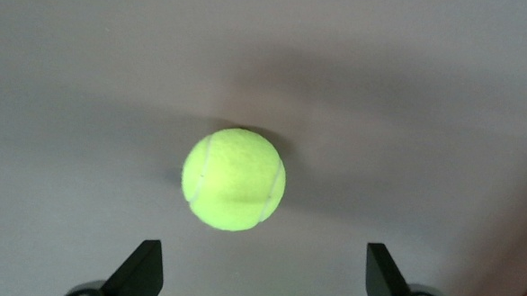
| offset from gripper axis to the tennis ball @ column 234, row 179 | left 18 millimetres, then up 28 millimetres |
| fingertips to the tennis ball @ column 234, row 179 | 39 millimetres |
